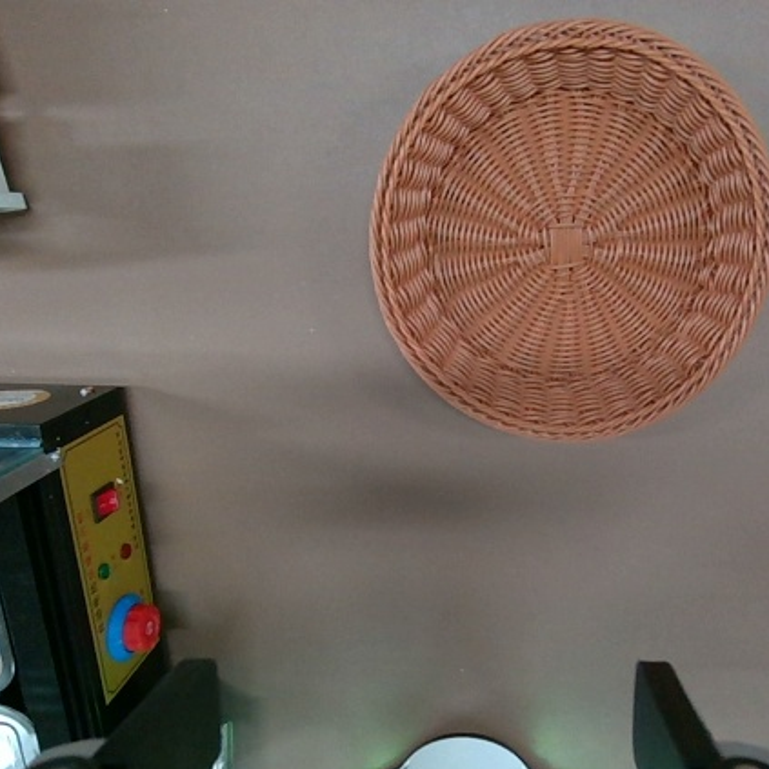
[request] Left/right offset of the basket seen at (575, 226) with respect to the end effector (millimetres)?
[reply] 85 mm right
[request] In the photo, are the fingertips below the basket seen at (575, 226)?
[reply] yes
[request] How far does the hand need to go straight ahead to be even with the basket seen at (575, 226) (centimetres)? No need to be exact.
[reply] 41 cm
